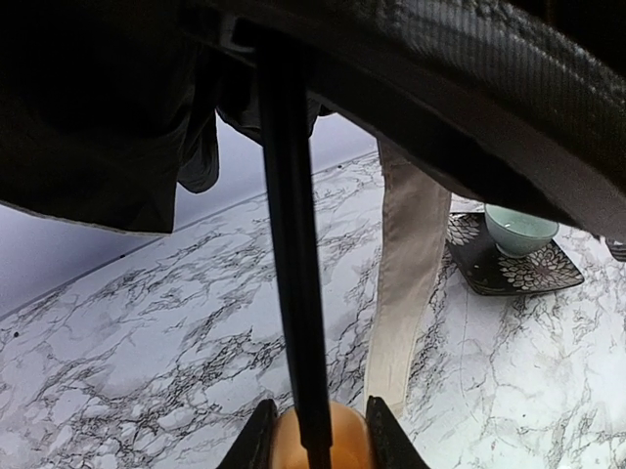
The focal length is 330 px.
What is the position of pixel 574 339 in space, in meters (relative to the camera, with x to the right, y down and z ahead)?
(0.316, 0.122, 0.312)

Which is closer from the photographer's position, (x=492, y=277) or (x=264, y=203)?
(x=492, y=277)

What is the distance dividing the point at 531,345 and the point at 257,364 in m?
0.31

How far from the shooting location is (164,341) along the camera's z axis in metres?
0.35

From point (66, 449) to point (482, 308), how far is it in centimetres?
51.0

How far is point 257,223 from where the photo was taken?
22.13 inches

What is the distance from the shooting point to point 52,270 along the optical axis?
1.443ft

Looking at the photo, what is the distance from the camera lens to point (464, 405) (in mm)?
273

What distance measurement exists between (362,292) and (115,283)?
371 mm

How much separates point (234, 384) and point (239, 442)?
27.2cm

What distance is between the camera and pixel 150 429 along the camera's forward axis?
0.857ft

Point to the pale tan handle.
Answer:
[347,442]

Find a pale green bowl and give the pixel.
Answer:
[514, 230]

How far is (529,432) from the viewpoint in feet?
0.77

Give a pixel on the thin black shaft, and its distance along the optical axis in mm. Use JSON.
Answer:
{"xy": [289, 244], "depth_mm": 48}

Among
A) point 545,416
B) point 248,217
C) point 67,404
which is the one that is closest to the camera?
point 545,416

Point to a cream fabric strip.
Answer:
(406, 283)

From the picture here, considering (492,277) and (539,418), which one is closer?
(539,418)

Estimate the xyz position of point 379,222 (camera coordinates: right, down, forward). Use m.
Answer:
(0.100, -0.031, 0.549)

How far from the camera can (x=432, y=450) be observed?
9.46 inches

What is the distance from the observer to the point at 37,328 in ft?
1.18
